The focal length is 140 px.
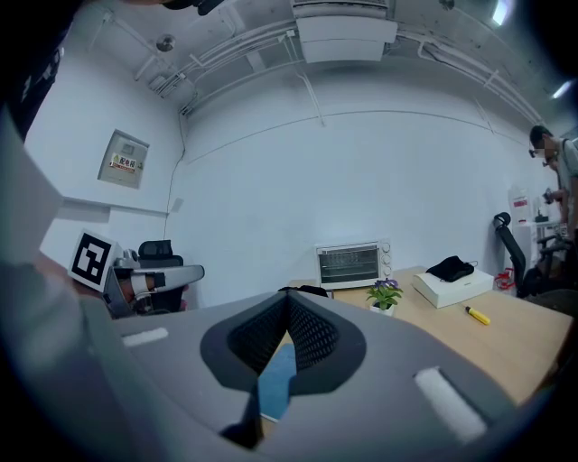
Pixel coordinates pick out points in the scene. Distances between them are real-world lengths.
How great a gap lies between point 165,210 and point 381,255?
197.6cm

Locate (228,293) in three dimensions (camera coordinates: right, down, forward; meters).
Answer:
(-0.561, 0.618, 1.118)

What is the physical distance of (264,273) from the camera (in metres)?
1.041

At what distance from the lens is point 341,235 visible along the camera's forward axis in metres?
0.920

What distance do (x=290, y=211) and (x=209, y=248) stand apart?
2.789 ft

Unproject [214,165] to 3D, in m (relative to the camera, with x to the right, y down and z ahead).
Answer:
(-0.774, -0.634, 1.243)

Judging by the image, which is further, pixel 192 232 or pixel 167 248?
pixel 192 232

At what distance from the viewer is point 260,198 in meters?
1.085

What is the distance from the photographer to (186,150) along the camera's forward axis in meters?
1.405

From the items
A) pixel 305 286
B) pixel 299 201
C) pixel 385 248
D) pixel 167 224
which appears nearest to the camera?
pixel 305 286

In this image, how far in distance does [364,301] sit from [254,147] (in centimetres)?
140.3

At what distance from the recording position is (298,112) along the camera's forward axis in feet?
3.464

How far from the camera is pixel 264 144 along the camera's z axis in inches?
43.84

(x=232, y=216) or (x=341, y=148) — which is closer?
(x=341, y=148)

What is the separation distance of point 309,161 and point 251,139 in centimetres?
62.7

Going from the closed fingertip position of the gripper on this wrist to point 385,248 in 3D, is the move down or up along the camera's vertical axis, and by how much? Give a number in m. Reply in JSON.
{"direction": "down", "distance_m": 0.059}

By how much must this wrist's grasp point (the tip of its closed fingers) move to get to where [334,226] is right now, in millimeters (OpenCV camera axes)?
(328, -57, 829)

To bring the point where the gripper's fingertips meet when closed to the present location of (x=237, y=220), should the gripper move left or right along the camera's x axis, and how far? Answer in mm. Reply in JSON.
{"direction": "left", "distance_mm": 431}

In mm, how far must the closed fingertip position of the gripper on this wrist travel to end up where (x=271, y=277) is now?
990

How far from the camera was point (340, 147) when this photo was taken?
3.121 ft

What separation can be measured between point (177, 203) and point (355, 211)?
180.5 centimetres

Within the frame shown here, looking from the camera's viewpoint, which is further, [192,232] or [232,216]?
[192,232]

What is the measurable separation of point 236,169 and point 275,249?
0.820 metres

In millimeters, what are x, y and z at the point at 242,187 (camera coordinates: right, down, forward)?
(-408, -346, 1135)

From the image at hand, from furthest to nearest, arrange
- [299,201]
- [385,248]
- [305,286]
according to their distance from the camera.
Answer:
[299,201]
[385,248]
[305,286]

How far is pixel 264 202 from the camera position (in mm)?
1074

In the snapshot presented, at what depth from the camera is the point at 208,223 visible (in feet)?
3.973
